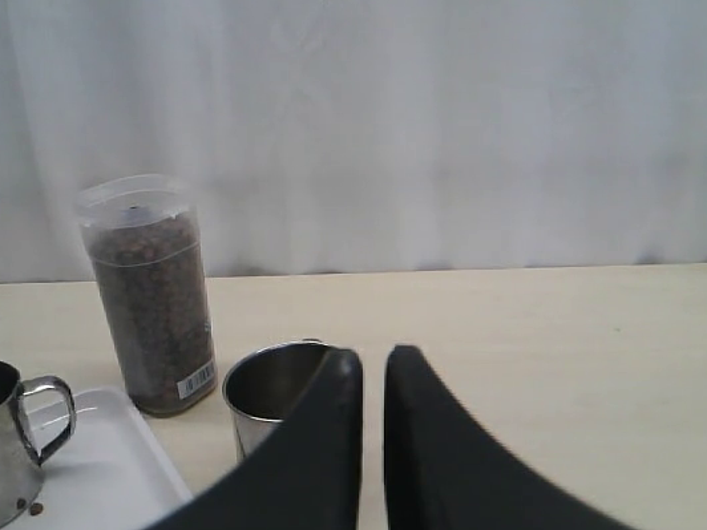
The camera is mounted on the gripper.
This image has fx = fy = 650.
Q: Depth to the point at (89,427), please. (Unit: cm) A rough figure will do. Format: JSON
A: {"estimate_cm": 50}
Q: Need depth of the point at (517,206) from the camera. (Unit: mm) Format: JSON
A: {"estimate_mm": 681}
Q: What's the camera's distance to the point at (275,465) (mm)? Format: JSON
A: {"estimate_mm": 77}
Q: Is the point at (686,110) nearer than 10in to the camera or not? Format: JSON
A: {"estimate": false}
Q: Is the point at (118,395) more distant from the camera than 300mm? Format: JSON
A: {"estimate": true}
